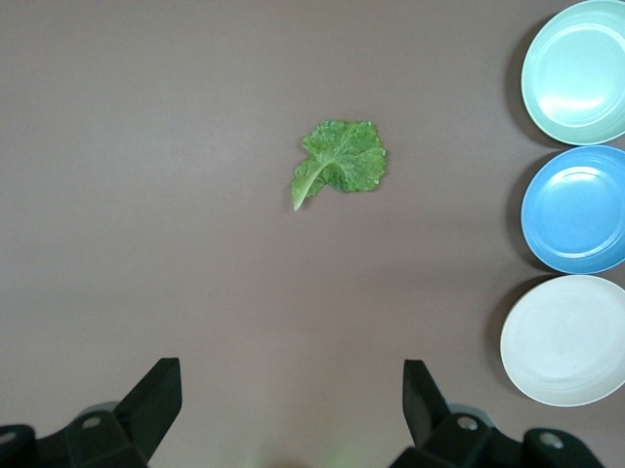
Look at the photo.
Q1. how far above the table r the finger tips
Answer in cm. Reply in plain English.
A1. The tips are 45.6 cm up.

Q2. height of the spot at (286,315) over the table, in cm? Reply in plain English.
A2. It's 0.0 cm up.

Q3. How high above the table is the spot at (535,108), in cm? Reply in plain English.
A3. Its height is 1.6 cm.

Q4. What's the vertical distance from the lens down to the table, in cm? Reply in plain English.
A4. The camera is at 60.8 cm.

